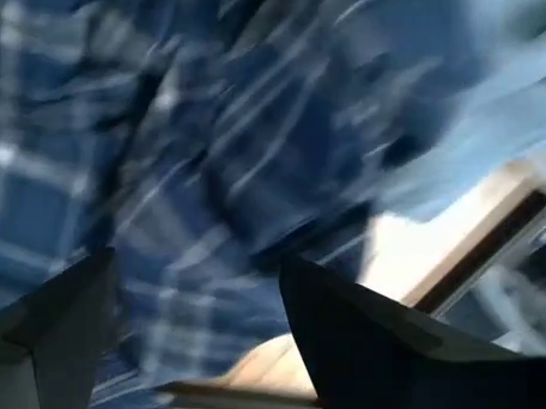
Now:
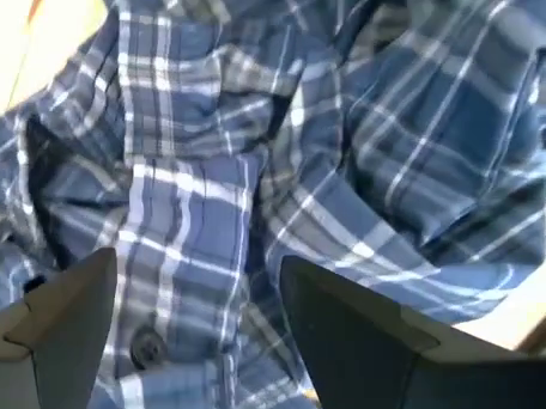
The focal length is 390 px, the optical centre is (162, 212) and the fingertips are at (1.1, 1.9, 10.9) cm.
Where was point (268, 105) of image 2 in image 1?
[134, 82]
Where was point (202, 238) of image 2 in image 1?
[14, 223]
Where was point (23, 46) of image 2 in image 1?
out of view
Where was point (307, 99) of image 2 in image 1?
[181, 81]
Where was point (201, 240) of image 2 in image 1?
[12, 226]
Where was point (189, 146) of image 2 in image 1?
[30, 115]
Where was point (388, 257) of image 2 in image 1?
[223, 261]
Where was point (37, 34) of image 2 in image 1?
out of view
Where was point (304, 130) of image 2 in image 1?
[177, 114]
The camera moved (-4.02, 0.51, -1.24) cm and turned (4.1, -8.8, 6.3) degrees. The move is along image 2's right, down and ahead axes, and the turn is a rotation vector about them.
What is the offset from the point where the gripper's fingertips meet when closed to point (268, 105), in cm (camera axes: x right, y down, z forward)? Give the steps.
Match in image 1: (134, 82)
Lens distortion: small
With the camera's turn undone = (134, 82) rotated by (-4.1, 8.8, -6.3) degrees = (182, 113)
Parallax in x = 182 - 268 = -86 px
Pixels from centre = 182 - 162 = 20 px
Depth = (focal length * move right - pixels from centre * move ahead) / parallax = (390 * (-4.02) - 20 * (-1.24)) / (-86) = (-1567.8 - (-24.8)) / (-86) = -1543 / (-86) = 17.9 cm
Right of the camera = (x - centre x) * depth / focal length = (268 - 162) * 17.9 / 390 = 4.9 cm
Down from the camera = (y - centre y) * depth / focal length = (105 - 212) * 17.9 / 390 = -4.9 cm
From the fingertips = (right, down, depth) - fingertips = (4.9, -4.9, 17.9) - (1.1, 1.9, 10.9) = (3.8, -6.8, 7.0) cm
Is that point where the fingertips would close? no
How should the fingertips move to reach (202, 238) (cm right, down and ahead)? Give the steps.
Match in image 1: (14, 223)
Lens distortion: small
With the camera's turn undone = (14, 223) rotated by (-4.1, 8.8, -6.3) degrees = (82, 262)
Parallax in x = 82 - 202 = -120 px
Pixels from centre = 82 - 162 = -80 px
Depth = (focal length * move right - pixels from centre * move ahead) / parallax = (390 * (-4.02) - (-80) * (-1.24)) / (-120) = (-1567.8 - 99.2) / (-120) = -1667 / (-120) = 13.9 cm
Right of the camera = (x - centre x) * depth / focal length = (202 - 162) * 13.9 / 390 = 1.4 cm
Down from the camera = (y - centre y) * depth / focal length = (238 - 212) * 13.9 / 390 = 0.9 cm
From the fingertips = (right, down, depth) - fingertips = (1.4, 0.9, 13.9) - (1.1, 1.9, 10.9) = (0.3, -1.0, 3.0) cm
Is that point where the fingertips would close? no
